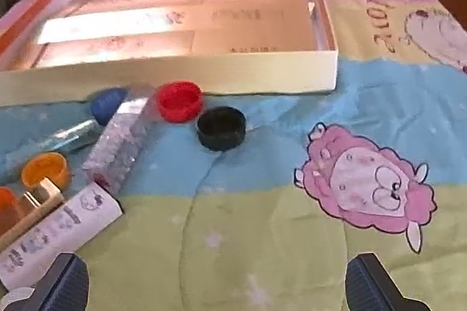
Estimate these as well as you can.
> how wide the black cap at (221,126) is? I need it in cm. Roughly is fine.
about 3 cm
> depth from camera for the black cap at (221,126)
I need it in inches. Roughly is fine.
about 10 in
